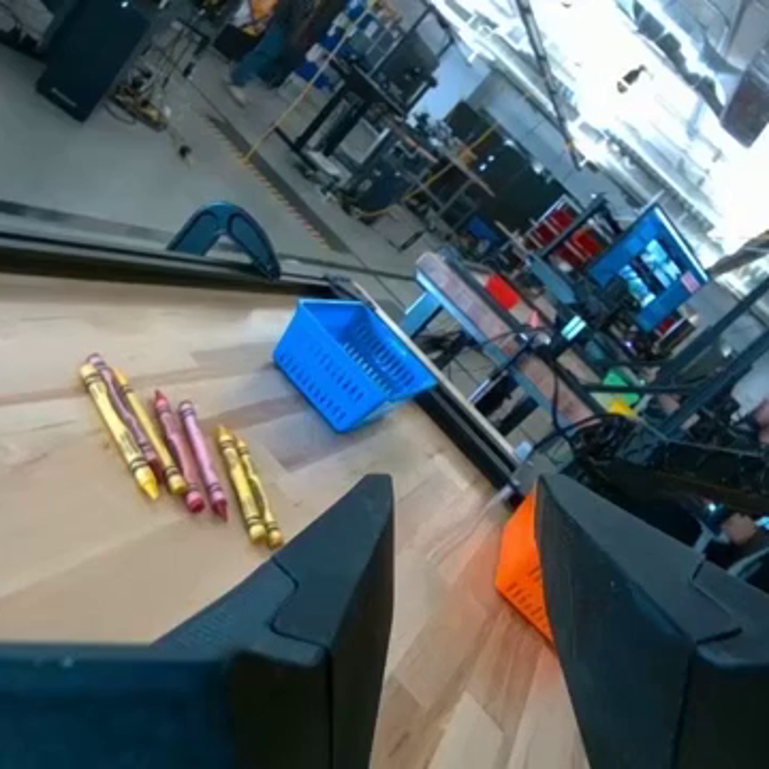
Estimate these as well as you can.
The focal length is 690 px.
If you covered the left half of this photo with your hand, would most of the yellow crayon at column 90, row 374 still be visible?
Answer:
no
If a perception system reported the red crayon at column 184, row 406's side relative to the gripper in the camera view with left and right swapped by a bug, which side would it report, right or left?
Answer:
right
